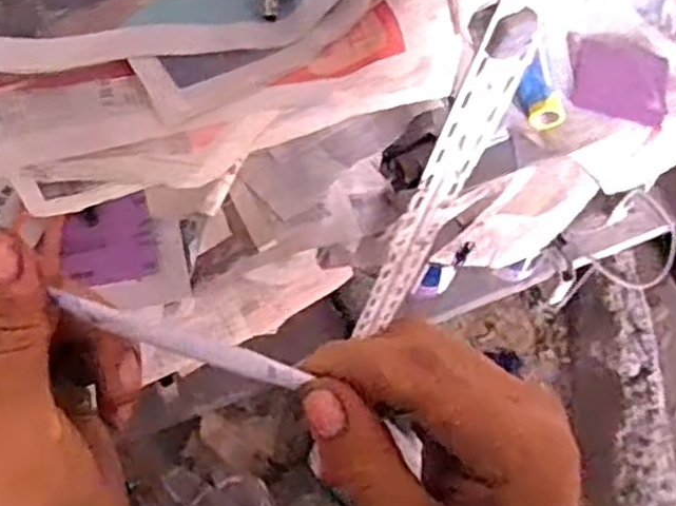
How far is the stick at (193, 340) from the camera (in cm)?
25.4
